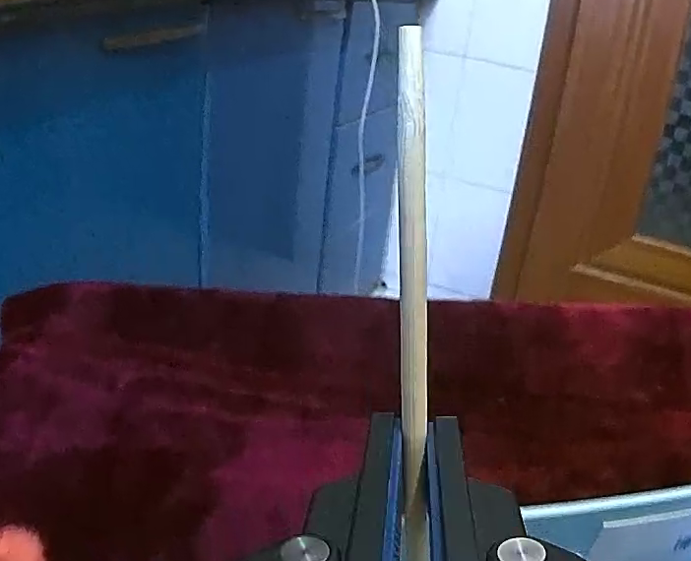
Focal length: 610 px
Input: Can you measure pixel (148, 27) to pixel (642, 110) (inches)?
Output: 40.5 in.
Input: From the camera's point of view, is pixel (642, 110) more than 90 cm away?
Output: Yes.
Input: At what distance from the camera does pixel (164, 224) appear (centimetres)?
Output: 71.1 cm.
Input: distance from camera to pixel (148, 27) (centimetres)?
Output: 56.8 cm.
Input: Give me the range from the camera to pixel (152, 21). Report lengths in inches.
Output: 22.4 in.
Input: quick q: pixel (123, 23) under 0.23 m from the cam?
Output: No.
